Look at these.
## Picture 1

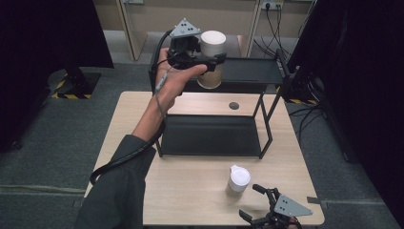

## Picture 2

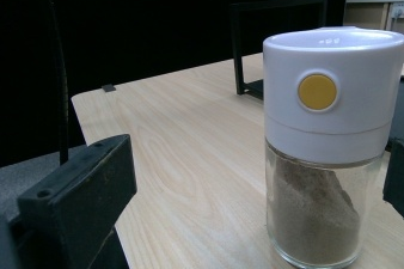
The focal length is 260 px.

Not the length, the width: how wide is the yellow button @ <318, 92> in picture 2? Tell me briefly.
Something like 15 mm.
